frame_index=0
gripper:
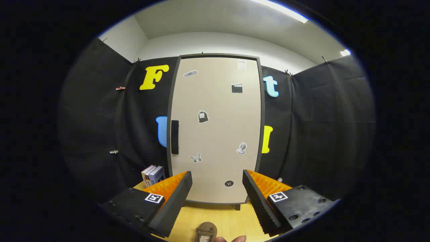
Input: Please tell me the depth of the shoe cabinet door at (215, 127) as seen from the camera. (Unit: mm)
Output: 418
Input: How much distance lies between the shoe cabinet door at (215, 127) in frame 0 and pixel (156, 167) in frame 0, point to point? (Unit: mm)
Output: 633
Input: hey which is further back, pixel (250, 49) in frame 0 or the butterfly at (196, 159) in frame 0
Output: pixel (250, 49) in frame 0
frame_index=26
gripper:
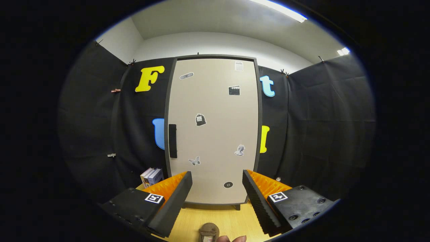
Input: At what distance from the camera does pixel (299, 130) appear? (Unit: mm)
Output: 860
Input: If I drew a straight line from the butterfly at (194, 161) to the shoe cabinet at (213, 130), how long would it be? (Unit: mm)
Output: 162
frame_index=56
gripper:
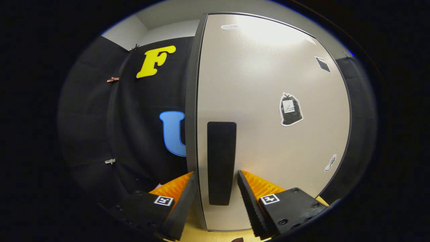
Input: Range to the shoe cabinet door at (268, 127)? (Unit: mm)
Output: 127
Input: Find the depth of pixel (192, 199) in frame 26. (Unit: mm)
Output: 427
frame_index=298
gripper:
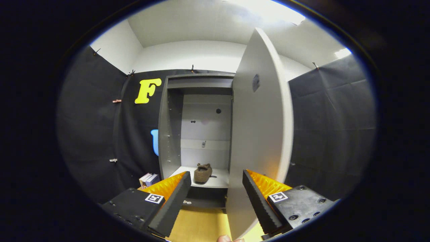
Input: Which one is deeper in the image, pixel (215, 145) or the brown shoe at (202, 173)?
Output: pixel (215, 145)
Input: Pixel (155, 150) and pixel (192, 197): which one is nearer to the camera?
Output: pixel (192, 197)
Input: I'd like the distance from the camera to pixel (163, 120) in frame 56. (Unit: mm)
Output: 648
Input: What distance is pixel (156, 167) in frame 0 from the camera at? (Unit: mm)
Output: 684
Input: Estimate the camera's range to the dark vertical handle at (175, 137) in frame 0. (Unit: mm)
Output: 411
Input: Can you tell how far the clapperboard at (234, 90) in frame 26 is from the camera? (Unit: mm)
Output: 417
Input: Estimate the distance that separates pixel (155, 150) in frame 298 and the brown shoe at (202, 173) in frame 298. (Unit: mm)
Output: 585
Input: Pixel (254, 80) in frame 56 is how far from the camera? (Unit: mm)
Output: 120
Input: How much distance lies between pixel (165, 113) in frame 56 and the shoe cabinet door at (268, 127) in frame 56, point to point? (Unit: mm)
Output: 656
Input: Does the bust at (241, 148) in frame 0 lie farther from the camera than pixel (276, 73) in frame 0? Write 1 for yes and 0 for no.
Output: 0
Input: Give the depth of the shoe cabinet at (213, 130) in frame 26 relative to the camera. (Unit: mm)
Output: 417
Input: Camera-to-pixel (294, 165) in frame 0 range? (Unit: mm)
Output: 852
